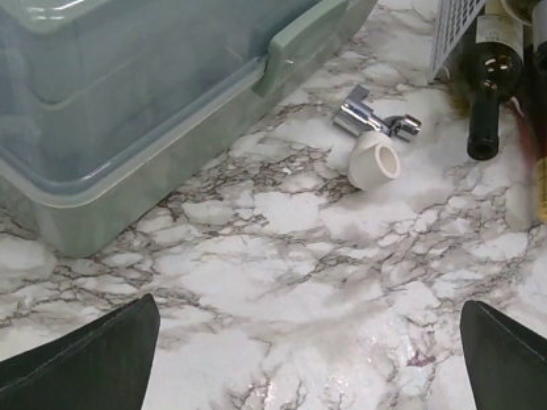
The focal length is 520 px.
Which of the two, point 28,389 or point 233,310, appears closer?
point 28,389

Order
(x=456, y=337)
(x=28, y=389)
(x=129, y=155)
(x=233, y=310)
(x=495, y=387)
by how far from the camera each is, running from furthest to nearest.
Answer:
(x=456, y=337) > (x=233, y=310) > (x=129, y=155) > (x=495, y=387) > (x=28, y=389)

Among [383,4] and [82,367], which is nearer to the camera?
[82,367]

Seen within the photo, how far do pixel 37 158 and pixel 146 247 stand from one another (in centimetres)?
14.6

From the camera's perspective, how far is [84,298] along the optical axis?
0.366m

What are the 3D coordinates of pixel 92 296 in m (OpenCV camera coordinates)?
(-0.124, 0.064, 0.368)

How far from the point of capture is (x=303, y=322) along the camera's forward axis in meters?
0.393

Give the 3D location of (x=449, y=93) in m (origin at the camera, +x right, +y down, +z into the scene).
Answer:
(0.199, -0.126, 0.575)

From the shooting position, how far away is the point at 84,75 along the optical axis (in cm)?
23.9

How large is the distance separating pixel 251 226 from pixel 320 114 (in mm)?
147

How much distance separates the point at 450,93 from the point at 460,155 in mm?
86

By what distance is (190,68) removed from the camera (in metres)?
0.303

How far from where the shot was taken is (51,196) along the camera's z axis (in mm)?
276

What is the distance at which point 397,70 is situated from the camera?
57.4cm

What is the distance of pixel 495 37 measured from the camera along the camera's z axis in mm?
514

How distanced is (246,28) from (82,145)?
0.418 ft

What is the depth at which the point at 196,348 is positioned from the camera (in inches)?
14.36

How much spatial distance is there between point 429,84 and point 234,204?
0.932ft

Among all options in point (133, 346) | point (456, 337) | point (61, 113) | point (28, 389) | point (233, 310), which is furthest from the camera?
point (456, 337)

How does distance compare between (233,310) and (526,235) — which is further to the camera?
(526,235)

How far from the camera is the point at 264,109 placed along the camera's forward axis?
469 mm

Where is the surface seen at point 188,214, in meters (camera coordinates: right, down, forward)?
(-0.066, 0.008, 0.418)

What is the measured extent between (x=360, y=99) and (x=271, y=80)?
0.182m
